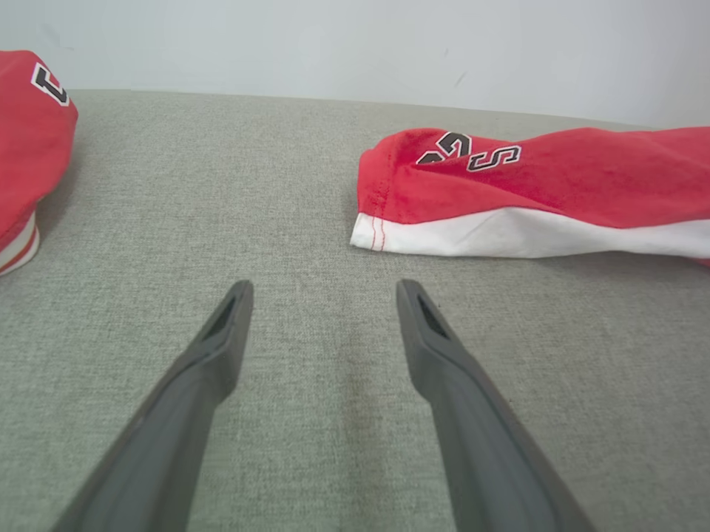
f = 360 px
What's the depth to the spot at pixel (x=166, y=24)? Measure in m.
0.441
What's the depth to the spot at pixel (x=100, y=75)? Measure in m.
0.457
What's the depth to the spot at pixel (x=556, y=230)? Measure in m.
0.179
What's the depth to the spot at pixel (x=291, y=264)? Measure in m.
0.169
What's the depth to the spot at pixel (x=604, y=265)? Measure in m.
0.204
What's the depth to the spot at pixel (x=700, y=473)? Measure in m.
0.137
